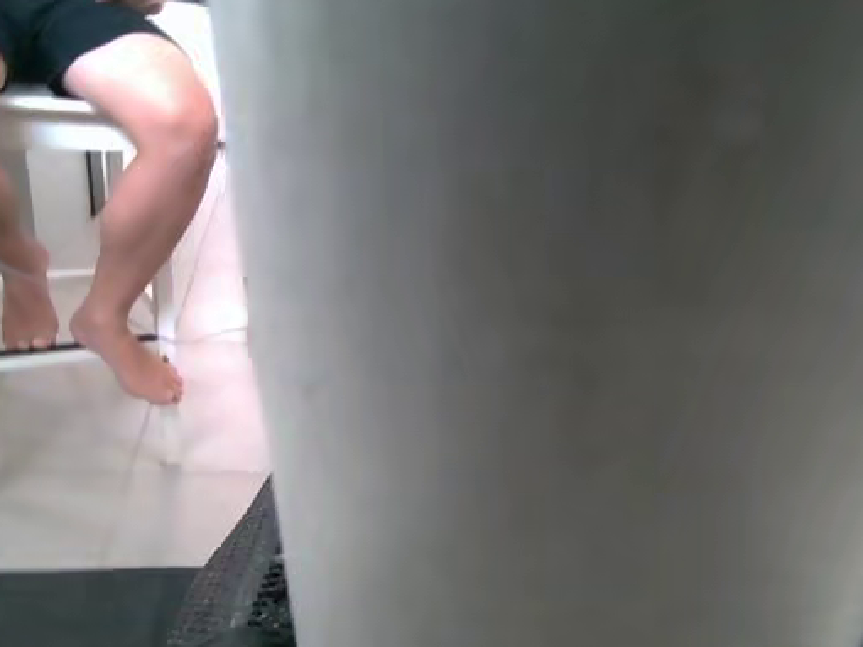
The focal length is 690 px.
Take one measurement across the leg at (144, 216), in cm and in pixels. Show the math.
Real size ≈ 54.0 cm
Endpoints: (139, 34), (149, 399)
Apparent size = √((149 − 139)² + (399 − 34)²) = 365 px
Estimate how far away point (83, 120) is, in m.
0.924
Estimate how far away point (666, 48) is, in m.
0.040
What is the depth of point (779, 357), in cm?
4.7
